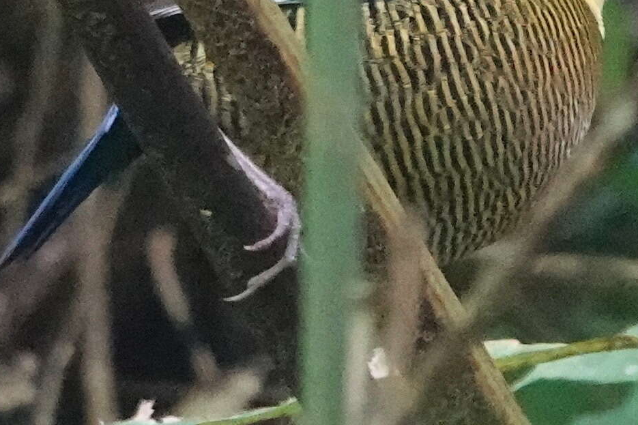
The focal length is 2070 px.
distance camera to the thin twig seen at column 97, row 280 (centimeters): 64.6
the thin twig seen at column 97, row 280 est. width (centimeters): 0.9
